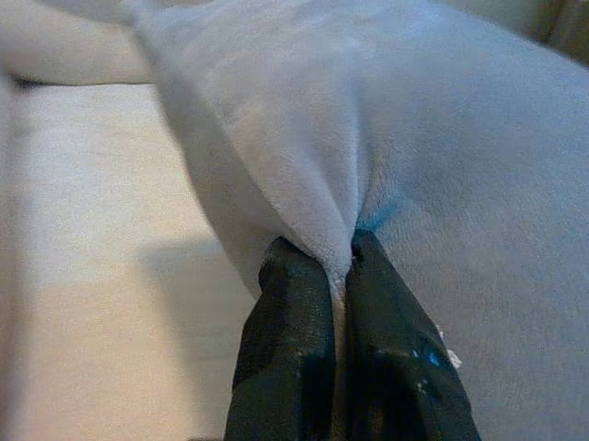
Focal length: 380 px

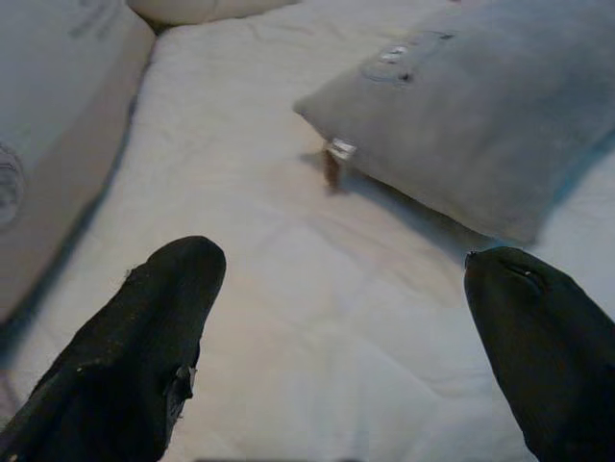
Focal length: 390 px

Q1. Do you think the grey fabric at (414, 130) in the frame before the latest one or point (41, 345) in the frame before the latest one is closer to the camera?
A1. the grey fabric at (414, 130) in the frame before the latest one

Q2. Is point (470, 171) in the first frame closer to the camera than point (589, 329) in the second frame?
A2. no

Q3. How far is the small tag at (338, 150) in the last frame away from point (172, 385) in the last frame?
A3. 33.1 cm

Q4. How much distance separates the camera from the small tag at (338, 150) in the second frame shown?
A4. 38.0 cm

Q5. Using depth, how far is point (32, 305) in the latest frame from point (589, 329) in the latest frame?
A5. 42.1 cm

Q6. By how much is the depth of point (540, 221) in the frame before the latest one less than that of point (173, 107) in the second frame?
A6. 54.5 cm

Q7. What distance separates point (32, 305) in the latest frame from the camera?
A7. 35.4 cm

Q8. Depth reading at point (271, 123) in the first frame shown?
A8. 10.6 cm

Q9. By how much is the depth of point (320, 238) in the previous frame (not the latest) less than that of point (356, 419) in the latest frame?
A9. 18.7 cm

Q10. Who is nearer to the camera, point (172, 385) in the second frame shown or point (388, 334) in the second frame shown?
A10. point (172, 385) in the second frame shown

